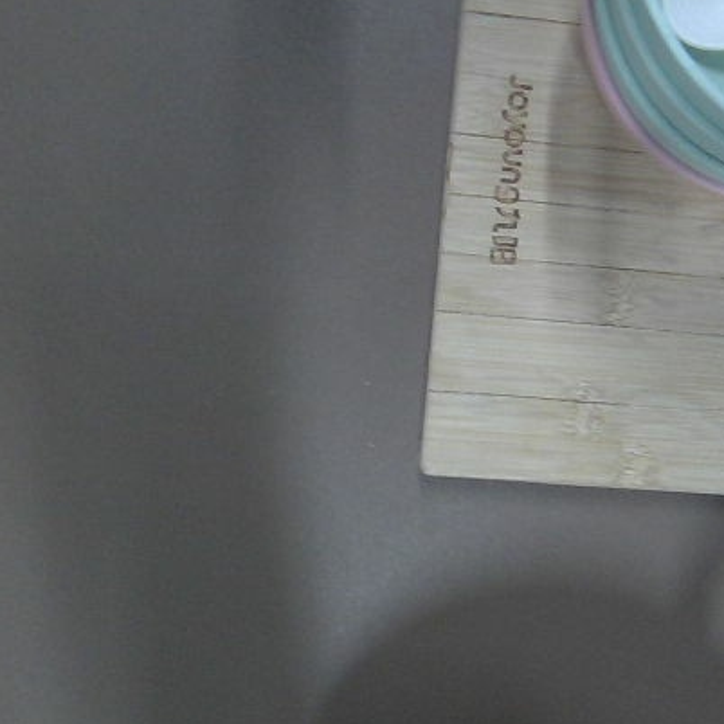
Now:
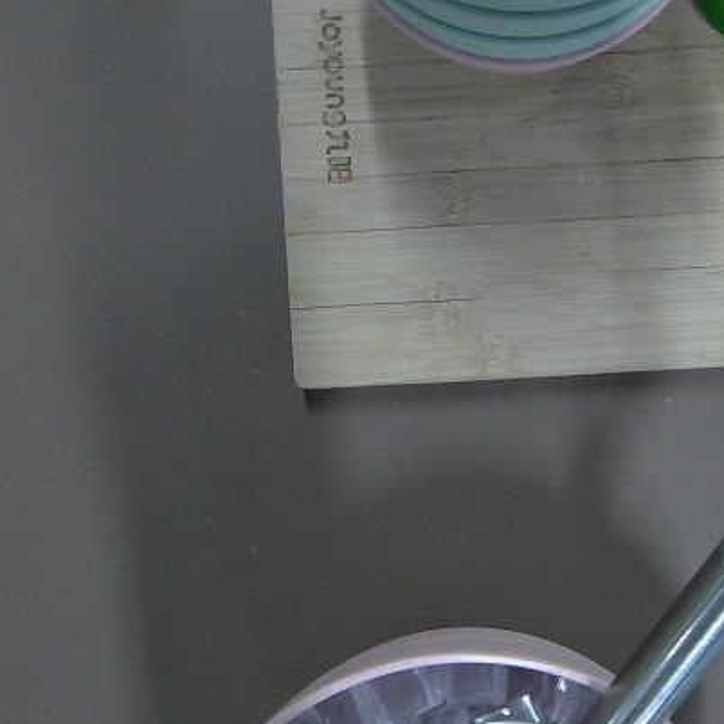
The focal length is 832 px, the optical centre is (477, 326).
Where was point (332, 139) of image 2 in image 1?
[501, 216]
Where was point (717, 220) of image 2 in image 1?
out of view
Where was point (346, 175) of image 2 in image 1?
[510, 257]
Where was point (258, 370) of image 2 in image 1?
[375, 443]
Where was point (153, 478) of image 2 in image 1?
[244, 544]
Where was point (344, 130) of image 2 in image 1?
[515, 209]
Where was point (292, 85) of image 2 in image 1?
[467, 152]
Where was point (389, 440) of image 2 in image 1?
[503, 533]
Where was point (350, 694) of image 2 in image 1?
out of view
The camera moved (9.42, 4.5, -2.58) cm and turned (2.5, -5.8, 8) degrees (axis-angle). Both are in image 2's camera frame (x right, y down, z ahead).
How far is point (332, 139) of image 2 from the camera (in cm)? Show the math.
Match in image 1: (501, 216)
Lens distortion: small
With the camera's turn undone = (501, 216) rotated by (-2.5, 5.8, -8) degrees = (572, 244)
Shift in x = 572 - 332 = 240 px
Pixels from centre = 572 - 477 = 95 px
Depth = (focal length · move right - pixels from centre · move ahead) / shift = (832 · 9.42 - 95 · (-2.58)) / 240 = (7837.44 - (-245.1)) / 240 = 8082.54 / 240 = 33.7 cm
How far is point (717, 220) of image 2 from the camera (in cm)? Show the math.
Match in image 1: out of view, so can't triangulate
Estimated depth ≈ 33.9 cm
